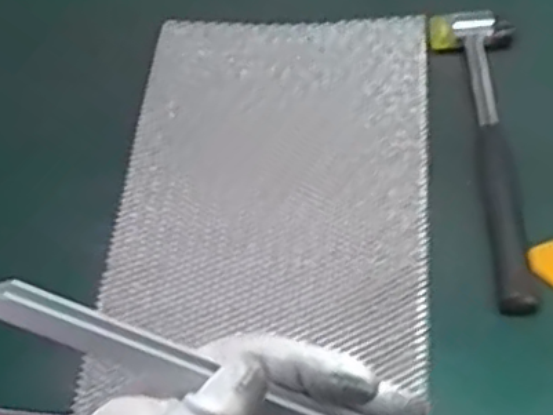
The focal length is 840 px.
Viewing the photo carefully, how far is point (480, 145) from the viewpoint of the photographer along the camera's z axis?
556 millimetres

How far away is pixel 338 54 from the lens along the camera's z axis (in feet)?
2.072

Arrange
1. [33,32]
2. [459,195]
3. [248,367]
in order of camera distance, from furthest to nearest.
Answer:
[33,32] → [459,195] → [248,367]

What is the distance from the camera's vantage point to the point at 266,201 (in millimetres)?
571

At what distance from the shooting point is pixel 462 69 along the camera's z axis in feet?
1.975

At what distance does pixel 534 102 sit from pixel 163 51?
27.9 centimetres

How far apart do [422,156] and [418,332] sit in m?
0.133

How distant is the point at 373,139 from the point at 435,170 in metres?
0.054

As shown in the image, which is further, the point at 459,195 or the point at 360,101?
the point at 360,101

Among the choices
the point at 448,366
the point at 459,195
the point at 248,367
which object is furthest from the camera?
the point at 459,195

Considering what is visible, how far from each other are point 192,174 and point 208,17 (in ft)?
0.484

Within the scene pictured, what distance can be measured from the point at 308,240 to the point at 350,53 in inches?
6.51

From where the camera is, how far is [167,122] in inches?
24.10

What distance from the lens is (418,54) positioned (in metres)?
0.616

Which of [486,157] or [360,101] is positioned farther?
[360,101]

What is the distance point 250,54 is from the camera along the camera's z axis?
2.102 ft

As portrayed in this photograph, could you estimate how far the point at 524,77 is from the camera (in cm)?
58.5

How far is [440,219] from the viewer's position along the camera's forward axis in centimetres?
52.9

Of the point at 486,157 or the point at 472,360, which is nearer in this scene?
the point at 472,360

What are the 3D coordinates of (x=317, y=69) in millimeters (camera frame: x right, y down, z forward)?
(31, -103, 628)

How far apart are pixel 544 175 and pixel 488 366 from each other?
13.8 centimetres

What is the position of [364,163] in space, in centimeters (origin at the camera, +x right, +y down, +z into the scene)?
(6.1, -3.1, 57.6)

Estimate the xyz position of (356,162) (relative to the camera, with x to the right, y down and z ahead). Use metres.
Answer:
(0.056, -0.032, 0.578)
